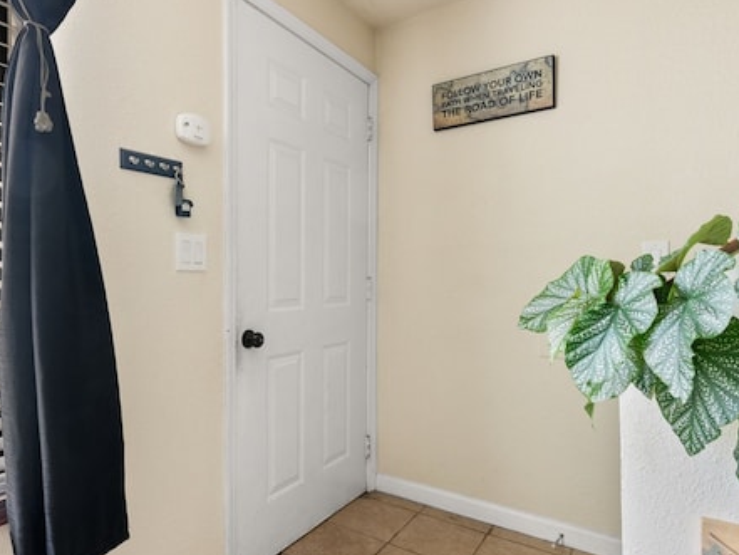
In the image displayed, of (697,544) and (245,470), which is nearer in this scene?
(697,544)

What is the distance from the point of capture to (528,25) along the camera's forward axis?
2148 millimetres

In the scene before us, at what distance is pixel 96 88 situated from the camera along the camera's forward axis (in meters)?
1.23

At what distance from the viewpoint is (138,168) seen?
133 centimetres

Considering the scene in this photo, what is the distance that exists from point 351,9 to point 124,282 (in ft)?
5.76

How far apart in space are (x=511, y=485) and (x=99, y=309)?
189cm

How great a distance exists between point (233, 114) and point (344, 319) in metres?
1.06

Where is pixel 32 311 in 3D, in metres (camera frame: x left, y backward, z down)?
(0.72, -0.94, 0.07)

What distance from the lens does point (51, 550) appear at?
0.93 meters

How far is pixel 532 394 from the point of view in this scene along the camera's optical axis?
6.94ft

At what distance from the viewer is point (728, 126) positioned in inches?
71.8

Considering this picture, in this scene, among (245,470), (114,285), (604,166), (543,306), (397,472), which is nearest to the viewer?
(543,306)

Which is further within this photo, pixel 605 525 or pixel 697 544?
pixel 605 525

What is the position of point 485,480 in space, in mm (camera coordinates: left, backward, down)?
(-526, -2219, 945)

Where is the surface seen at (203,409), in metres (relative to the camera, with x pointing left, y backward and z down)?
(0.57, -1.53, 0.45)

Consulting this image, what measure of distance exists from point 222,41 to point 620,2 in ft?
5.07

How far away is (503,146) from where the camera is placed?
2.20 meters

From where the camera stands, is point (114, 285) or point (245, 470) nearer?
point (114, 285)

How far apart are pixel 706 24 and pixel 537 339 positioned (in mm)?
1289

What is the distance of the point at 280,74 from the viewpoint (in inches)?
74.3

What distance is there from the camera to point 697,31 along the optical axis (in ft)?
6.12

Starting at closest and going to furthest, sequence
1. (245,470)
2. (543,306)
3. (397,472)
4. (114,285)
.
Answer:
(543,306) < (114,285) < (245,470) < (397,472)

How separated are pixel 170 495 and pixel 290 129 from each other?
1428mm
